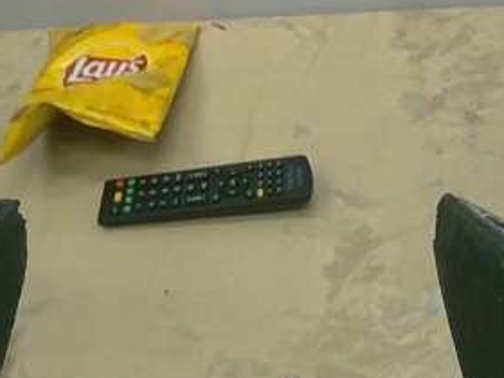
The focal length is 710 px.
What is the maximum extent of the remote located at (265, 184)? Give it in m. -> 0.185
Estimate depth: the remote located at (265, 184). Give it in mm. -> 589
